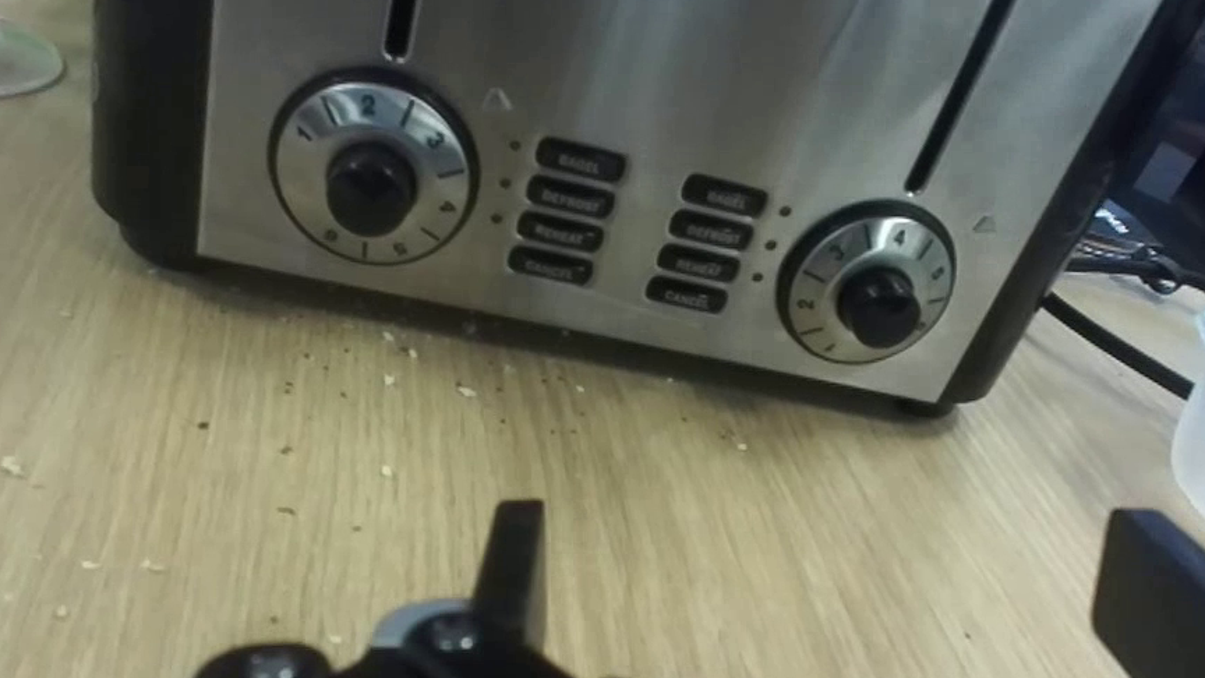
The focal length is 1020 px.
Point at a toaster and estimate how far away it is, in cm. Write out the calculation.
Location: (730, 134)
Opposite edges: (94, 158), (1119, 158)
Apparent size = 1119 − 94 = 1025 px
True size ≈ 27.5 cm
Distance from the camera = focal length × true size / apparent size = 1020 × 27.5 / 1025 = 27.4 cm
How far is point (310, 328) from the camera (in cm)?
28.5
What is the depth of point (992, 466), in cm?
33.6
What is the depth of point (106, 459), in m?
0.224
